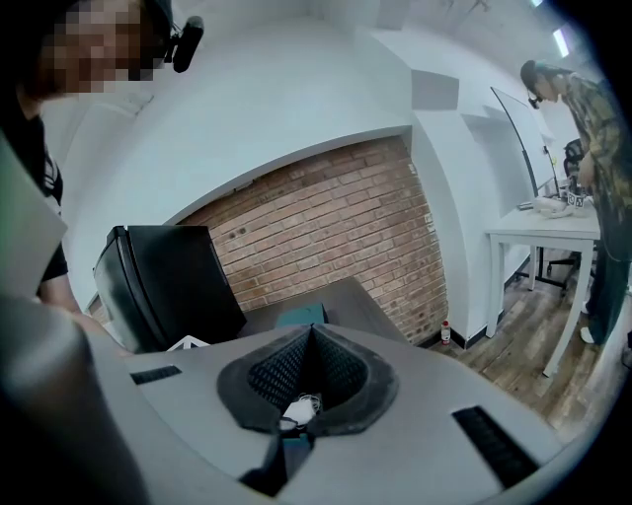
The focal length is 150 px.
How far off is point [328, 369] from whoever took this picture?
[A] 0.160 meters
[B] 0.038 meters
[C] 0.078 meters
C
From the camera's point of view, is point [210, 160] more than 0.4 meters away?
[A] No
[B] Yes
B
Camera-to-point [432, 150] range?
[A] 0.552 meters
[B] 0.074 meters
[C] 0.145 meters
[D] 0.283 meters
A
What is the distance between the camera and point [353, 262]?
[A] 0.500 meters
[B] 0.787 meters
B
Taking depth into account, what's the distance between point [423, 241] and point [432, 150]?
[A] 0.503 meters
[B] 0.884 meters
A
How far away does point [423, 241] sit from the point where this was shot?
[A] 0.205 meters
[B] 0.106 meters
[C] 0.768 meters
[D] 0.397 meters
C
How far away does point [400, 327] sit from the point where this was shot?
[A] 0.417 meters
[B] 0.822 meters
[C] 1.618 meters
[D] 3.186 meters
B
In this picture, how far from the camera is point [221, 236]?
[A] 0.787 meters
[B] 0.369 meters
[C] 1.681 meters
A
